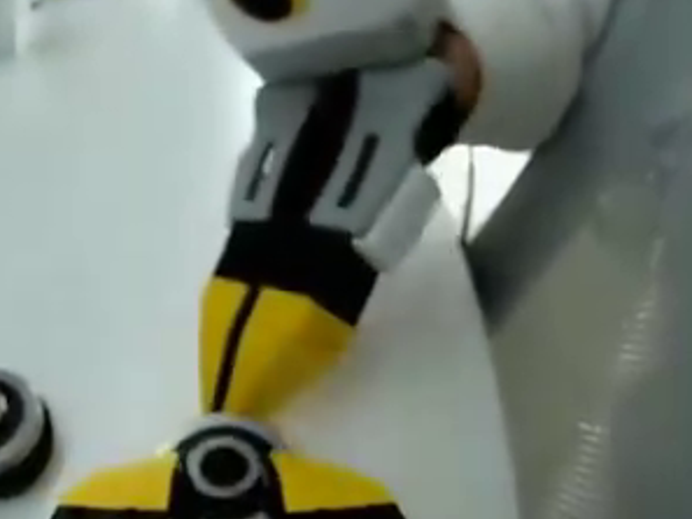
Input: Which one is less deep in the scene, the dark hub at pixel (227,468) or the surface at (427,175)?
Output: dark hub at pixel (227,468)
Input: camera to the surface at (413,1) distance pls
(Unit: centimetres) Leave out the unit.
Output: 13.4
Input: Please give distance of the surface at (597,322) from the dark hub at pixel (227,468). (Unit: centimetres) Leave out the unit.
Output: 15.6
